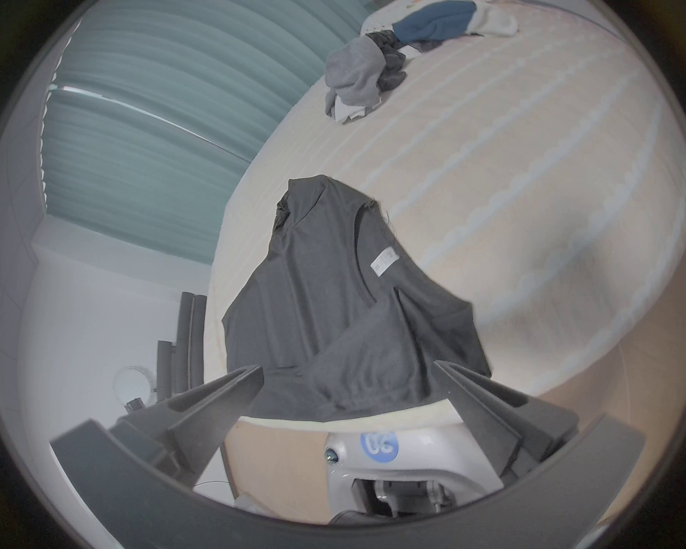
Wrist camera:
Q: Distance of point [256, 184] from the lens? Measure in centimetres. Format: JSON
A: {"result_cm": 74.8}
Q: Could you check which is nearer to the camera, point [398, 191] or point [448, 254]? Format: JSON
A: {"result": "point [448, 254]"}
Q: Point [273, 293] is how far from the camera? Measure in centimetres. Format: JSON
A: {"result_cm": 36.9}
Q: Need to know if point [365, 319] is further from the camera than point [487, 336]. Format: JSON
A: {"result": true}
